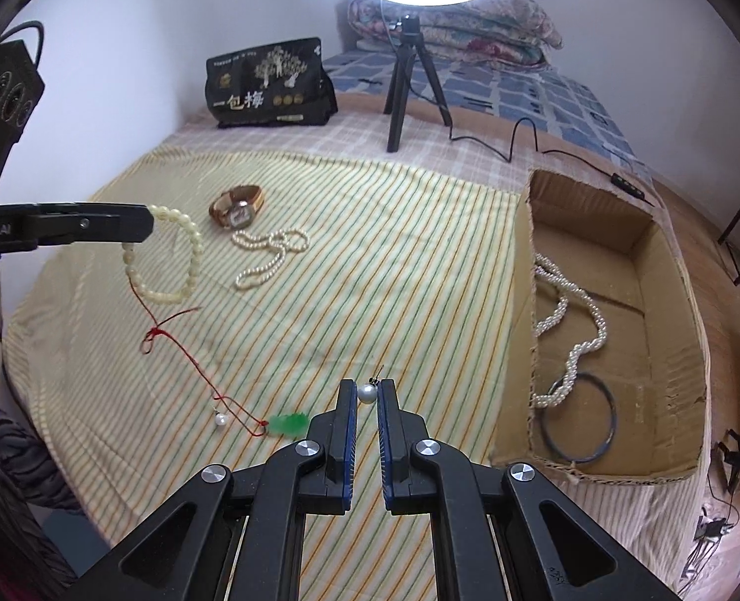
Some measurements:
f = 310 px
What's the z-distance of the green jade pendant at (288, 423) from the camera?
Around 18.8 cm
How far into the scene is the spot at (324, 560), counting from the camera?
Around 13.7 cm
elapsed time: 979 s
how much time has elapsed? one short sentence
979 s have elapsed.
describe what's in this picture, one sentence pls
A black gripper holds a small pearl piece over a striped cloth with a watch, beaded jewelry and a green pendant on it, next to an open cardboard box holding a pearl strand and a dark bangle.
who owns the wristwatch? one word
Unknown
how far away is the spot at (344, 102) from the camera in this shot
Around 48.2 cm
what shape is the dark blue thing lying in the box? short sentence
It's a round ring shape.
